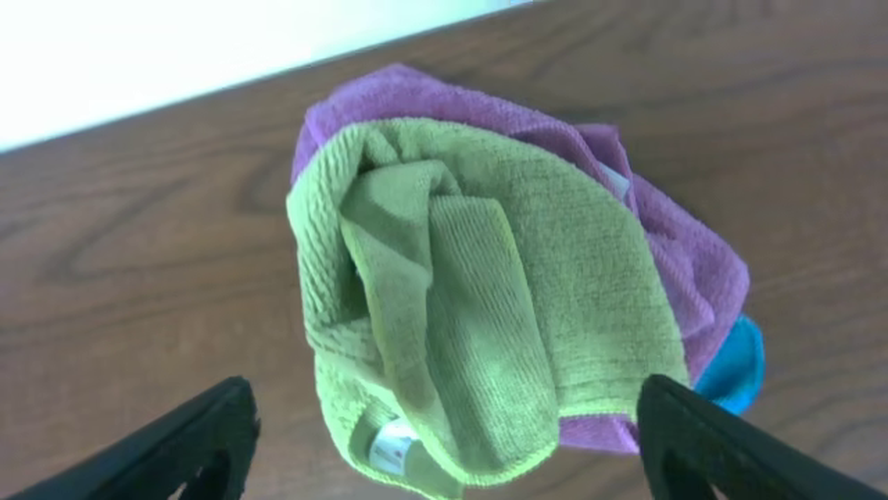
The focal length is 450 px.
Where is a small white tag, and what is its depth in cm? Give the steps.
Position in the image: (393, 442)
Endpoints: (375, 438), (406, 449)
Apparent size = √((406 − 375)² + (449 − 438)²) = 33 px
Actual size ≈ 1.5 cm
Distance from the camera = focal length × actual size ÷ apparent size = 450 × 1.5 ÷ 33 = 20.5 cm
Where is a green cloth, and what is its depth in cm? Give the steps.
Position in the image: (491, 328)
Endpoints: (416, 118), (532, 467)
Apparent size = √((532 − 416)² + (467 − 118)²) = 368 px
Actual size ≈ 15.4 cm
Distance from the camera = focal length × actual size ÷ apparent size = 450 × 15.4 ÷ 368 = 18.8 cm
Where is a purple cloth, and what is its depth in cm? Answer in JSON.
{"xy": [701, 268], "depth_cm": 20.5}
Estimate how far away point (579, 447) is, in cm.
23.4
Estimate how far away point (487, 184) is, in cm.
20.2
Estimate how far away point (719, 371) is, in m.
0.200
